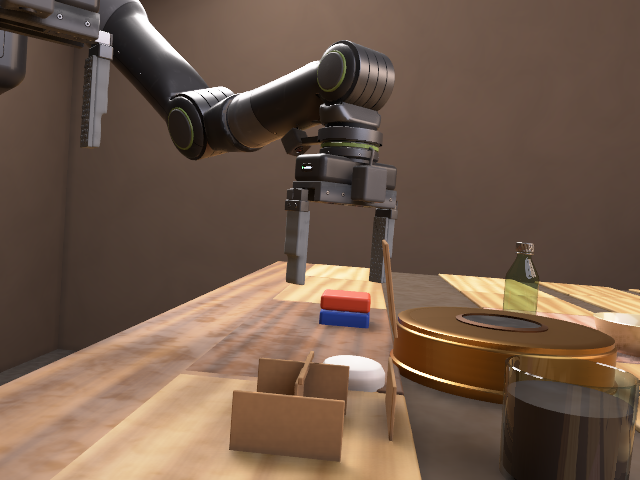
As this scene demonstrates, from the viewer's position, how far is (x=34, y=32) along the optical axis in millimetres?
461

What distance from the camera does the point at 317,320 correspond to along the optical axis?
3.106 ft

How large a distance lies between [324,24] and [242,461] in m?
3.220

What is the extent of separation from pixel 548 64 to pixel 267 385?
10.494 feet

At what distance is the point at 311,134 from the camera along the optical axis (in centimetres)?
332.3

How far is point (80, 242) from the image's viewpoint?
11.359 feet

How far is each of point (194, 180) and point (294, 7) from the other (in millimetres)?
1158

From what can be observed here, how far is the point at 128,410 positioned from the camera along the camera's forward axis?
1.551 ft

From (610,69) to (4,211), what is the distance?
3.308m

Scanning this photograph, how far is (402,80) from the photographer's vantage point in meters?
3.269

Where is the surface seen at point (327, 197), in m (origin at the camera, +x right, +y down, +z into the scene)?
(0.007, -0.042, 0.570)

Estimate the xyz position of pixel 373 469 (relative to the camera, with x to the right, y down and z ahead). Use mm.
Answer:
(37, 158, 394)

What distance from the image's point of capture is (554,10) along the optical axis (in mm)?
3186

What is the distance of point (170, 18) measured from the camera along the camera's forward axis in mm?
3370

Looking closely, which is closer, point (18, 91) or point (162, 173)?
point (18, 91)

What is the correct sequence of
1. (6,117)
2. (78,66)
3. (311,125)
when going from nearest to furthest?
1. (311,125)
2. (6,117)
3. (78,66)

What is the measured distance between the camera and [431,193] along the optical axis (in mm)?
3276

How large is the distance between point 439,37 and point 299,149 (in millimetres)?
2863

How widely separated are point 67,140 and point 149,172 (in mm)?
533

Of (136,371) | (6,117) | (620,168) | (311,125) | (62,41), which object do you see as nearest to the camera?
(62,41)

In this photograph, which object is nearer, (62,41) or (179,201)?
(62,41)

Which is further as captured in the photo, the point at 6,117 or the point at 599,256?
the point at 599,256

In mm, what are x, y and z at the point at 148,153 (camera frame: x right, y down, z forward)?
(-1020, -514, 3408)
